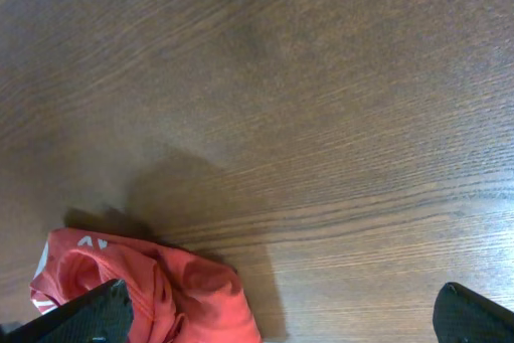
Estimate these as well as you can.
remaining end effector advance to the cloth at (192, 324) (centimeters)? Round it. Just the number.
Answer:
13
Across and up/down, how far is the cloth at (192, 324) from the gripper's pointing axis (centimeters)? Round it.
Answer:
8 to the left; 16 down
